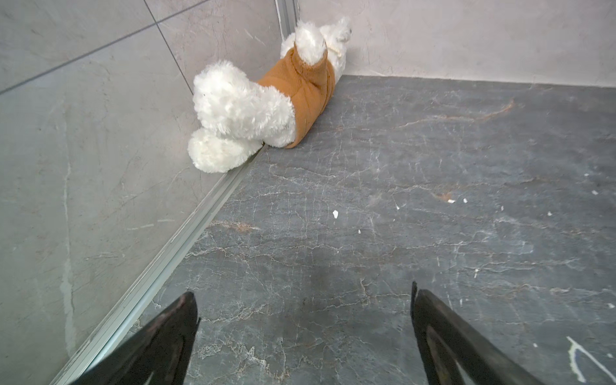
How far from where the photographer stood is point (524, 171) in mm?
256

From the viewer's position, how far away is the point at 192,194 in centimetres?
33.8

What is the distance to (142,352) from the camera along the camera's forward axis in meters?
0.067

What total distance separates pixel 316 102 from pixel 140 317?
0.310 m

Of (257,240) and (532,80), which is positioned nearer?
(257,240)

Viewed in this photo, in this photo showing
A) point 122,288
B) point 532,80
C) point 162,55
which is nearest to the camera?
point 162,55

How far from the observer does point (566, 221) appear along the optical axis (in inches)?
8.52

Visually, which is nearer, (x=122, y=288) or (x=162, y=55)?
(x=162, y=55)

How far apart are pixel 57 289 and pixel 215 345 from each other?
18.5 centimetres

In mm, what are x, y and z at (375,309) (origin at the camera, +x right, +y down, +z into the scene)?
(59, 96, 197)

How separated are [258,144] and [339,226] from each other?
17.5 centimetres

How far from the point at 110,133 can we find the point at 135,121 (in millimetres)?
28

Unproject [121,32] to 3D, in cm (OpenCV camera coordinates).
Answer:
(-19.6, -15.7, 22.1)

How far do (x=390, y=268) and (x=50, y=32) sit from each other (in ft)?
1.189

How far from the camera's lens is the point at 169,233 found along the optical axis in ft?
1.060

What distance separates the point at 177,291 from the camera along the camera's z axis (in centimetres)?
23.4

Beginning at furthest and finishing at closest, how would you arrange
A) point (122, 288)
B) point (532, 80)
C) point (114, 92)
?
point (532, 80) → point (122, 288) → point (114, 92)

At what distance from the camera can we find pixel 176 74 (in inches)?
11.06

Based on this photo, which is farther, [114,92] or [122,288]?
[122,288]

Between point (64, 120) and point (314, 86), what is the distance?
0.268 metres

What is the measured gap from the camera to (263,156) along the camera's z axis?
13.56 inches

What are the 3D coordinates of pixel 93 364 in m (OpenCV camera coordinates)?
(-0.218, 0.164, 0.228)

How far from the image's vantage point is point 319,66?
26.7 cm
